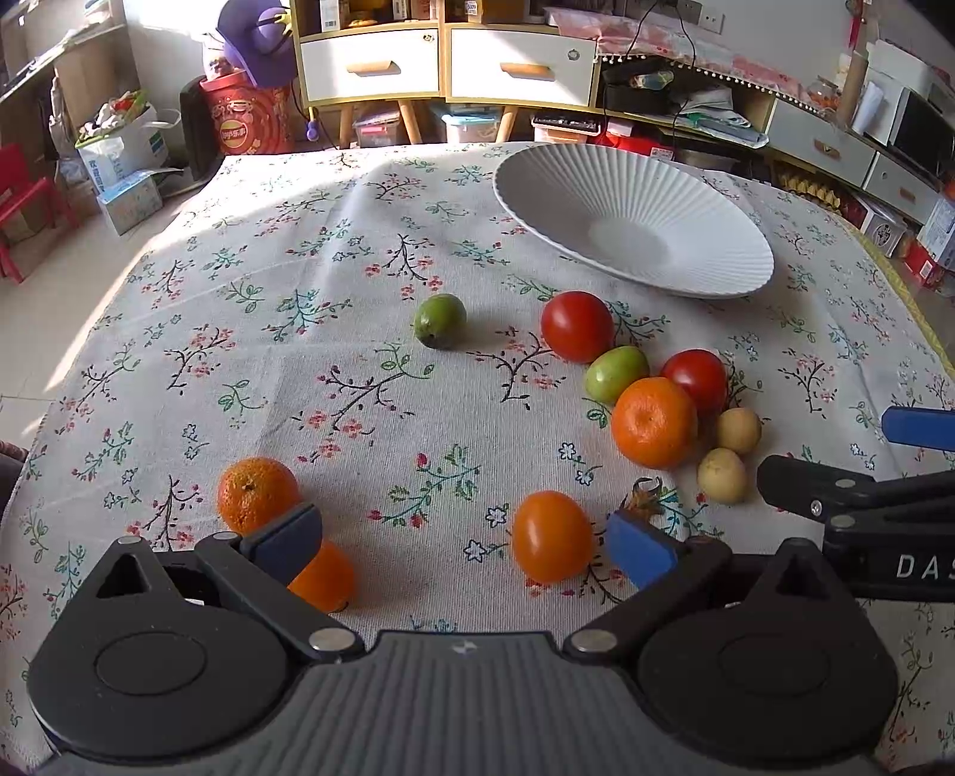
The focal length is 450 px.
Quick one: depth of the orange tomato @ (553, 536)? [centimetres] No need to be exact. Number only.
15
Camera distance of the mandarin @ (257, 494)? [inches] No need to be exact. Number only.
6
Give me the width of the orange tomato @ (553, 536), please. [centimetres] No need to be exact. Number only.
3
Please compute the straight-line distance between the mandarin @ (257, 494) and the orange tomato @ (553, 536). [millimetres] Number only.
115
